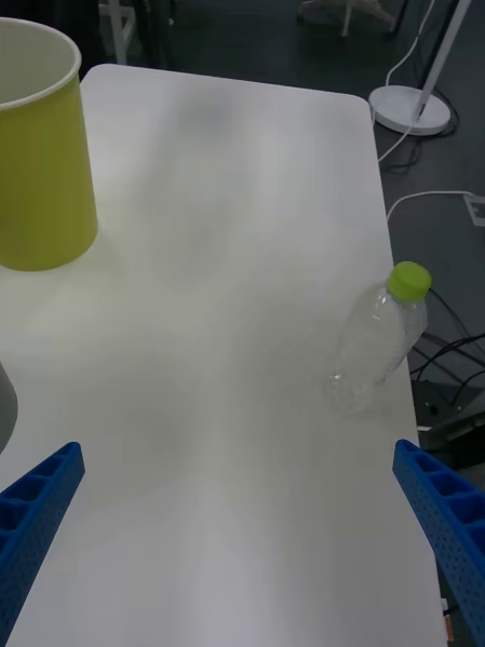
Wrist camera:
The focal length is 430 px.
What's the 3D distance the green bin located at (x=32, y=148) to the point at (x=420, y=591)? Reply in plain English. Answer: Approximately 56.7 cm.
